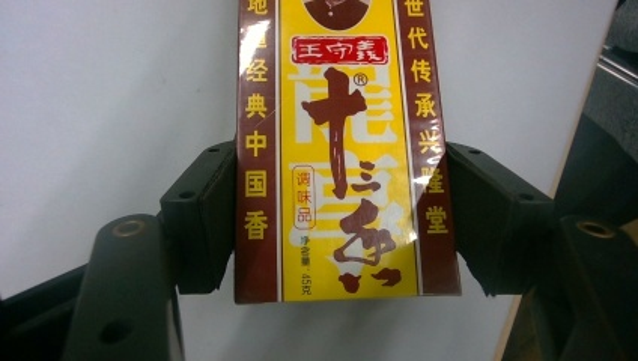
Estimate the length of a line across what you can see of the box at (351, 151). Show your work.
True size: about 5.5 cm
Edges: (238, 151), (444, 151)
Size in the image = 444 - 238 = 206 px
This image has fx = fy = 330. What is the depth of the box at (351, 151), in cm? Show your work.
Distance from the camera = focal length * true size / size in the image = 330 * 5.5 / 206 = 8.8 cm
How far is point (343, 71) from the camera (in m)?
0.09
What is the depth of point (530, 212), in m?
0.06
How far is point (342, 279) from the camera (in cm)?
7.8
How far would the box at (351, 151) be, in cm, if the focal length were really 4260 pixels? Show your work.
Distance from the camera = focal length * true size / size in the image = 4260 * 5.5 / 206 = 113.7 cm
